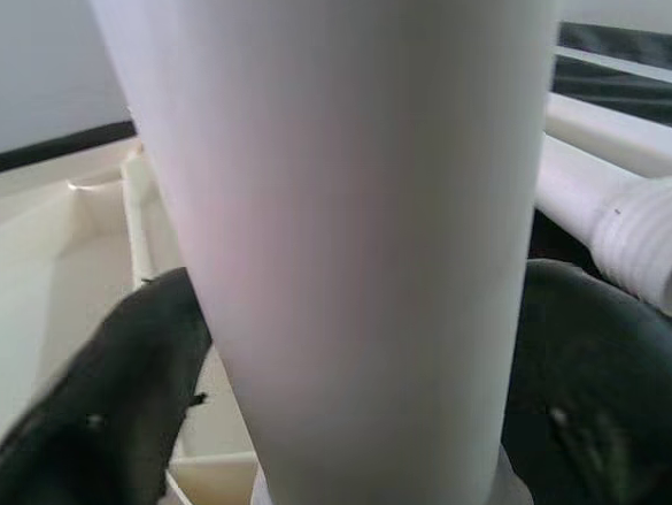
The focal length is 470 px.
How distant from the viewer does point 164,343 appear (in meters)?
0.066

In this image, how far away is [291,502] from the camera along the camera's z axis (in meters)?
0.073

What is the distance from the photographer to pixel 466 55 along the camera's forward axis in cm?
4.2

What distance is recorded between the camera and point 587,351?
66mm

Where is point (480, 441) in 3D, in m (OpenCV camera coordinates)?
(0.020, 0.026, 0.065)

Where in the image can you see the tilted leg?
(360,227)

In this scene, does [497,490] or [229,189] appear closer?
[229,189]

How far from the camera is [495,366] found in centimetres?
6.0

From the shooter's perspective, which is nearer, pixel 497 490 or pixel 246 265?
pixel 246 265

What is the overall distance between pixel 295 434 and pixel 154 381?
21 mm

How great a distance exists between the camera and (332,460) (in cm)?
6.2

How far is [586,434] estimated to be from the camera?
6.3 cm

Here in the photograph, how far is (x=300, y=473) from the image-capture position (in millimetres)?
66

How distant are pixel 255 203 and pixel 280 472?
4.3cm

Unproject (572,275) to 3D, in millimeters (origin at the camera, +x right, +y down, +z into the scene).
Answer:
(36, 3, 72)

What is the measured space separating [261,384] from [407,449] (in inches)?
0.81

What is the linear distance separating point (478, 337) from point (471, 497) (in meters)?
0.030
